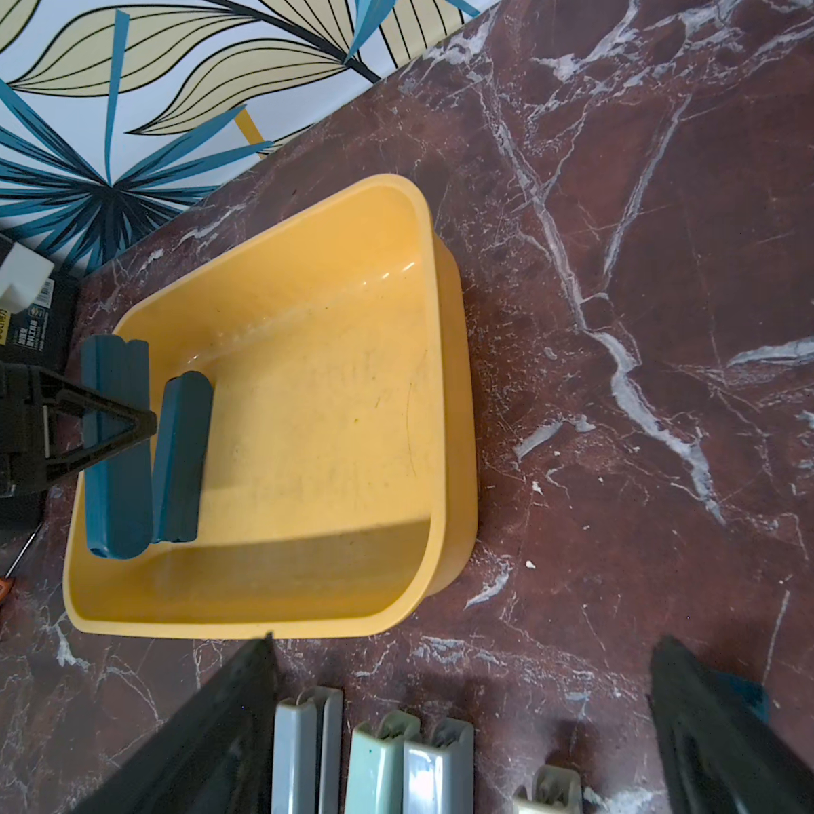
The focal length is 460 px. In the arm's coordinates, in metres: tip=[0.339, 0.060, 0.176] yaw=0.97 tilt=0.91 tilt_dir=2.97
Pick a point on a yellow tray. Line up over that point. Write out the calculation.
Yellow tray: at (317, 320)
Spot straight below the gripper: (613, 609)
Offset right in the image ≈ -0.219 m
Offset up in the image ≈ 0.203 m
Image right, in the arm's axes = (cos(yaw), sin(yaw)) = (cos(0.97), sin(0.97)) = (0.565, 0.825)
Image up, in the arm's axes = (-sin(yaw), cos(yaw)) = (-0.825, 0.565)
Move = offset right × image right + offset up × image up = -0.219 × (0.565, 0.825) + 0.203 × (-0.825, 0.565) = (-0.291, -0.066) m
Target = tip + move = (0.339, 0.060) + (-0.291, -0.066) = (0.048, -0.006) m
Distance to move = √((-0.291)² + (-0.066)²) = 0.298 m
Lined up to begin with (within 0.02 m)? 0.298 ≥ 0.02, so no
